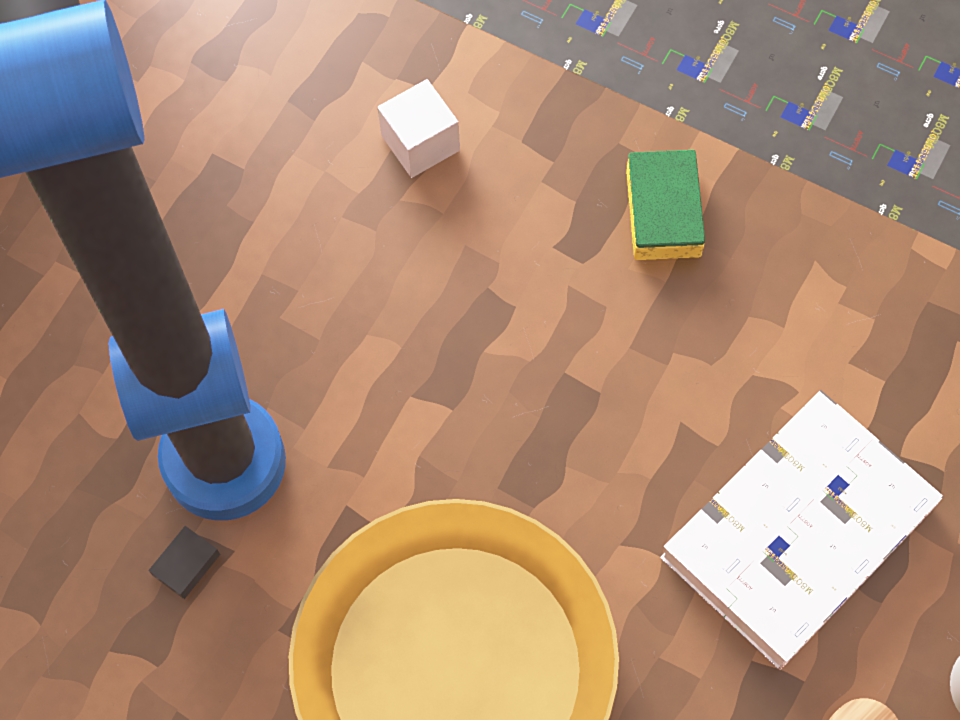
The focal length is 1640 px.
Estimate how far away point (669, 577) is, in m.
1.26
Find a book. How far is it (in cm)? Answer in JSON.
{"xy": [800, 528], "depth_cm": 123.8}
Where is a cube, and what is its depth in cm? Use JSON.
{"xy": [419, 128], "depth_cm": 135.4}
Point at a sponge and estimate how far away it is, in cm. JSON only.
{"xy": [665, 205], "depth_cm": 134.5}
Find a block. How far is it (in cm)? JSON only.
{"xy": [184, 562], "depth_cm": 125.3}
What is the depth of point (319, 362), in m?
1.33
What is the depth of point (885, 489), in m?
1.25
